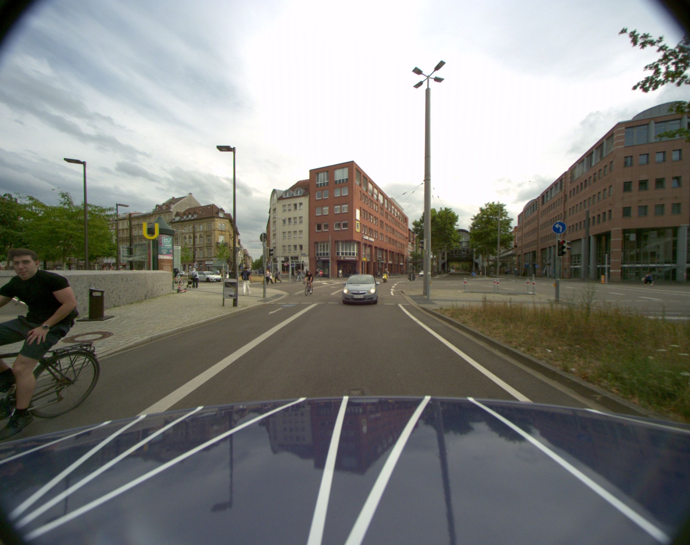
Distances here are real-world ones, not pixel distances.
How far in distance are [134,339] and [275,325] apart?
137 inches

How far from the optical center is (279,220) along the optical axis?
53358 millimetres

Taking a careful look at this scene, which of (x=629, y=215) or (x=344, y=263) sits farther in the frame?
(x=344, y=263)

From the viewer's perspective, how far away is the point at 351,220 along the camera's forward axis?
4601cm

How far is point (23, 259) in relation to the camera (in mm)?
29341

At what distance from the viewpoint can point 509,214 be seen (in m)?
60.9

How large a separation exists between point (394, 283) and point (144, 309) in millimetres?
20085

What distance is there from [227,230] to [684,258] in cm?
8029

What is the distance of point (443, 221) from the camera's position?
2006 inches

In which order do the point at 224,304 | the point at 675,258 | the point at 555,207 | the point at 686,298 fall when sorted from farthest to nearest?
the point at 555,207, the point at 675,258, the point at 686,298, the point at 224,304

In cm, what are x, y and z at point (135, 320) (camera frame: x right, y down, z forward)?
(-679, 144, 782)

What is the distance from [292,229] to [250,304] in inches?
1644

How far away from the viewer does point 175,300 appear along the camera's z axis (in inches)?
494

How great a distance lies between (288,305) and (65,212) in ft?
62.3

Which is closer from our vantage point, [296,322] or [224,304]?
[296,322]

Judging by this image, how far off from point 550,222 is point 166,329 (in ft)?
229

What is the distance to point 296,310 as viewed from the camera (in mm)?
10954

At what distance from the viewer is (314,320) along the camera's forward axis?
8346 millimetres

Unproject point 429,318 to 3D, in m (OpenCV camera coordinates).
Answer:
(2.65, 1.37, 7.70)

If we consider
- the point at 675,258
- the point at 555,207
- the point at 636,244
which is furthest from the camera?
the point at 555,207

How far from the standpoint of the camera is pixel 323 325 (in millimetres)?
7539

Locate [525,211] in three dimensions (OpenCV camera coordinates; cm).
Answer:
(5565, -1964, 7516)

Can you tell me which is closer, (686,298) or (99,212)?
(686,298)
